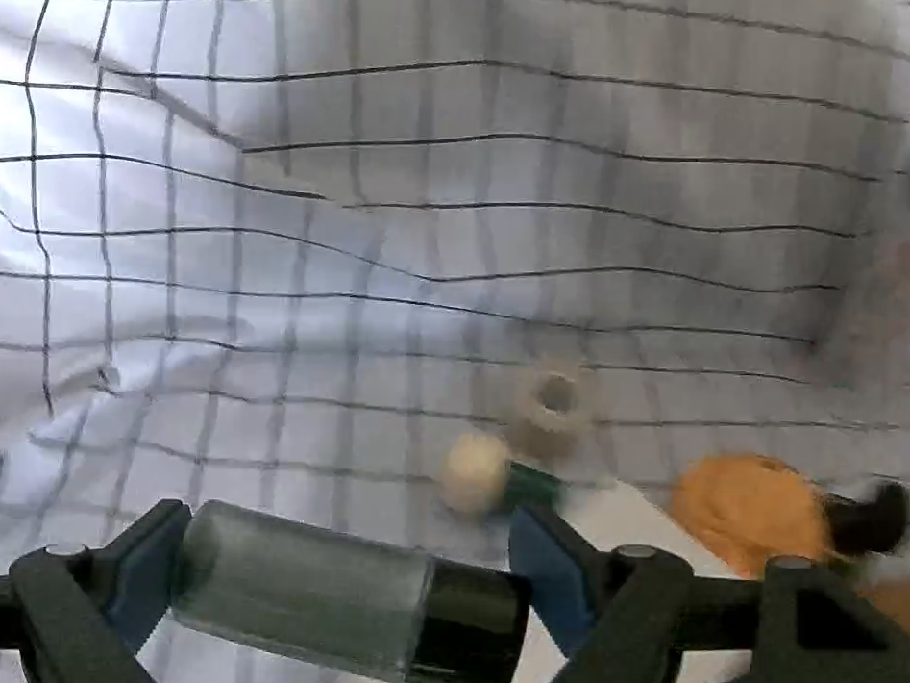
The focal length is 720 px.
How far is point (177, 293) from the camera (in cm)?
39.7
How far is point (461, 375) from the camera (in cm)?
39.1
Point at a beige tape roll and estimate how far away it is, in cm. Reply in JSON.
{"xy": [550, 417], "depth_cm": 32.8}
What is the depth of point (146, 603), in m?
0.110
